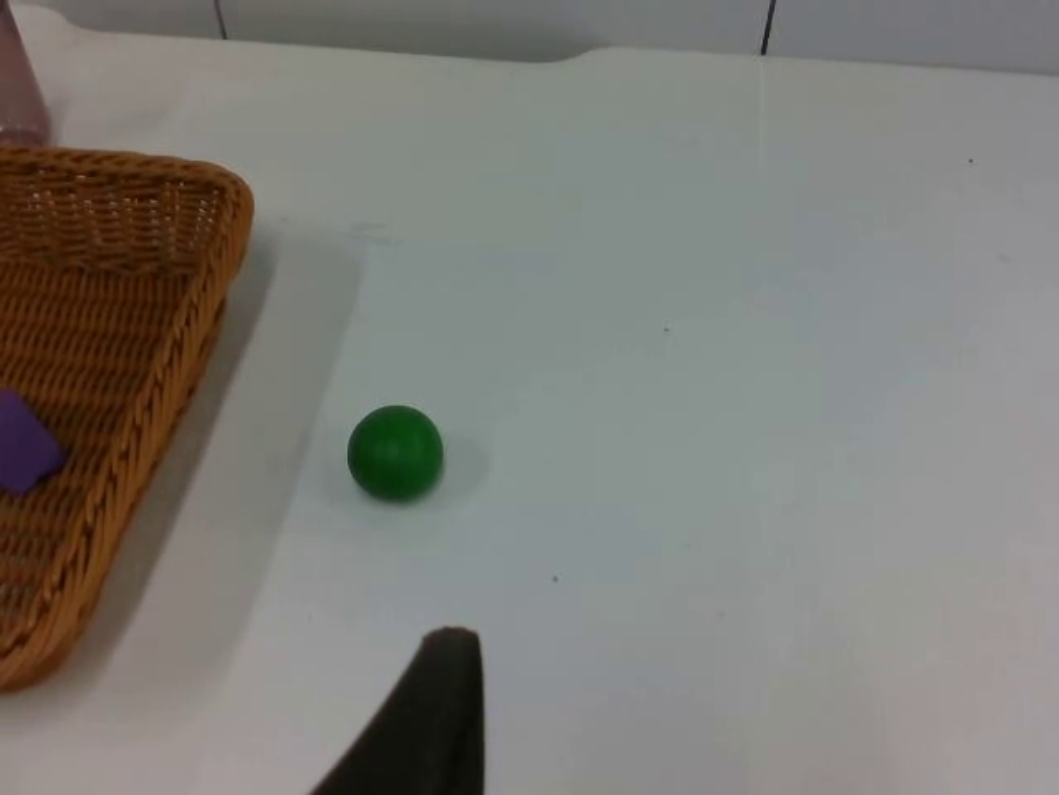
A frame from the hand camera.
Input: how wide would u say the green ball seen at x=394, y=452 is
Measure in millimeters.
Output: 45 mm
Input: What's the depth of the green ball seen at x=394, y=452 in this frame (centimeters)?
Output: 45.5 cm
